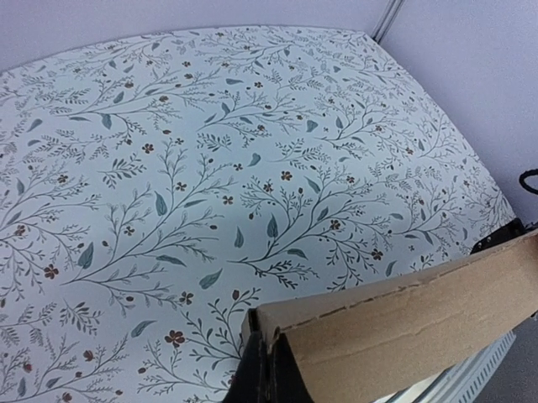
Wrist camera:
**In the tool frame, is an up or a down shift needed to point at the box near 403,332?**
down

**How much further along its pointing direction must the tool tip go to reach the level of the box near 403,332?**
~3.4 cm

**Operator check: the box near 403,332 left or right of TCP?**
right

